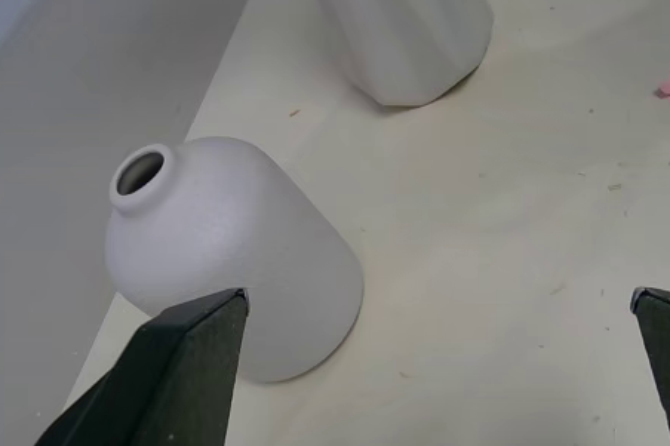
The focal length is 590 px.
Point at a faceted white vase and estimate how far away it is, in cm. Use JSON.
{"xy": [208, 220], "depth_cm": 18.9}
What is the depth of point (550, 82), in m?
0.272
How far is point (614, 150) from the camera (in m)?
0.238
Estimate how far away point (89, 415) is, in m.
0.065
